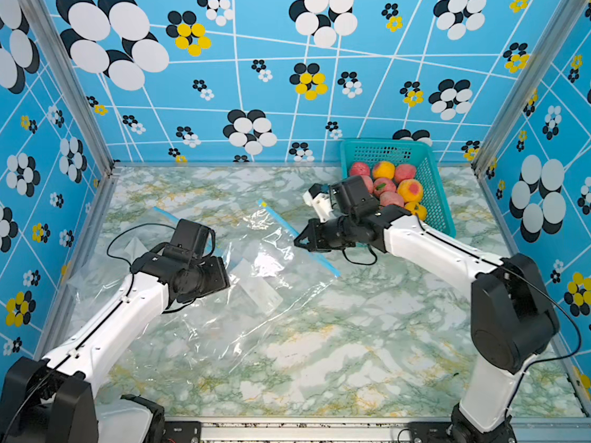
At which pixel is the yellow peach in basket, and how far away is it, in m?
(385, 169), 1.143 m
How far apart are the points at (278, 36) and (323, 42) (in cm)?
11.3
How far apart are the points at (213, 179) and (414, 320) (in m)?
0.681
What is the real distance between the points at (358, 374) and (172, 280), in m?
0.493
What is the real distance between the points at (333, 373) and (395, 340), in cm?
16.5
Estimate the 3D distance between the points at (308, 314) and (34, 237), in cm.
66.7
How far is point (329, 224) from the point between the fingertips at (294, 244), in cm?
12.8
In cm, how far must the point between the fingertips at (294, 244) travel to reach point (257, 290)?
13.8
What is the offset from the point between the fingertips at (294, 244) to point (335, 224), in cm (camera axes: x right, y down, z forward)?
7.7, -5.3, -10.7
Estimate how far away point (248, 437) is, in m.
0.771
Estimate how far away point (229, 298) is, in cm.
90.0
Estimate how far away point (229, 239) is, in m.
1.055
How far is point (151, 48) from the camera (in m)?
0.975
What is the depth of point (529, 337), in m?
0.495
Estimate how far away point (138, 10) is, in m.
0.904
